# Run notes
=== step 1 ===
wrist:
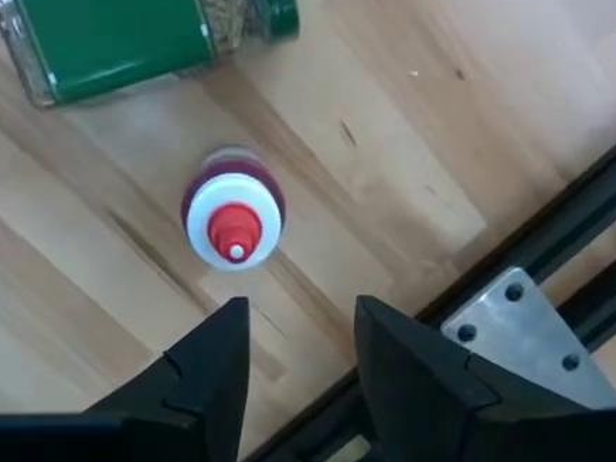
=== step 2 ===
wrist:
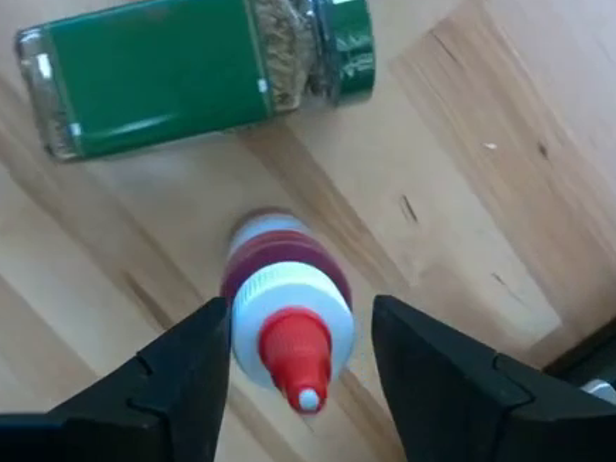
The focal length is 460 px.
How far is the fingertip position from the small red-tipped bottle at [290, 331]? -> 0.015 metres.
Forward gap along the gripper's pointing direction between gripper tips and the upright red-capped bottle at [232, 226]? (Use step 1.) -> 0.057 metres.
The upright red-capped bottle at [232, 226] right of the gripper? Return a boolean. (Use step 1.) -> False
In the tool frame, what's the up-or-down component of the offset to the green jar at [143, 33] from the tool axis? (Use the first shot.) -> Up 0.068 metres.
